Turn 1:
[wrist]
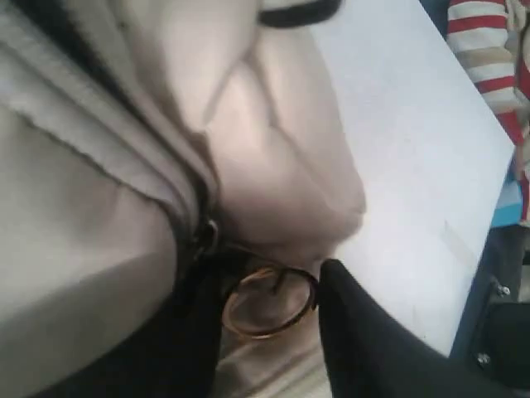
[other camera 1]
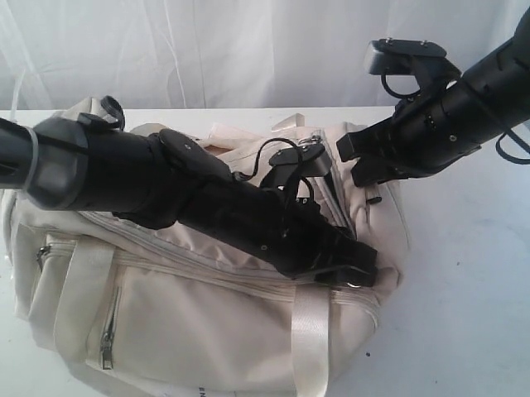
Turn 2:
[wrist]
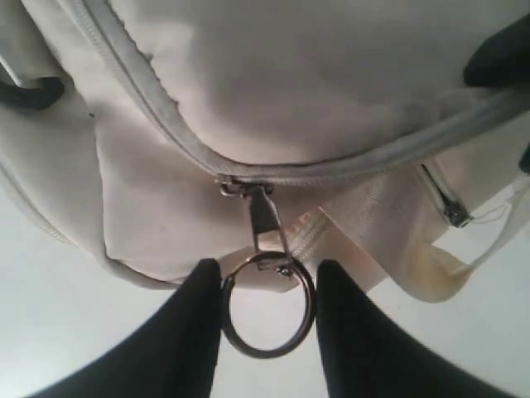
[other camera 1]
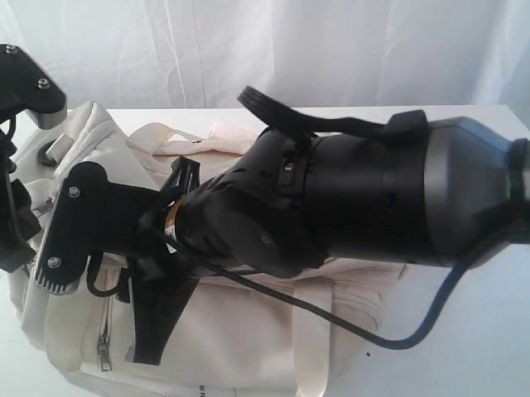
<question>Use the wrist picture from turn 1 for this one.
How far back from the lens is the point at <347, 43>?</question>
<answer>38.6 cm</answer>
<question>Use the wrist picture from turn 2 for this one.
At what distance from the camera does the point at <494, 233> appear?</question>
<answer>27.8 cm</answer>
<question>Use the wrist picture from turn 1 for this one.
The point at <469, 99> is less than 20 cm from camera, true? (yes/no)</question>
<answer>no</answer>
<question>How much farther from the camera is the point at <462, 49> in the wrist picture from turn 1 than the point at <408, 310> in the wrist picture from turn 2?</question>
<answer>47.8 cm</answer>
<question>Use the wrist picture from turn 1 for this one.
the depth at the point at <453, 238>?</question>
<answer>39.0 cm</answer>
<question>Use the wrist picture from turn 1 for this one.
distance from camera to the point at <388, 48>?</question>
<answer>42.2 cm</answer>
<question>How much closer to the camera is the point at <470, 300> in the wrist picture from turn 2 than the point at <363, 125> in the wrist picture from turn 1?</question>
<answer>7.6 cm</answer>
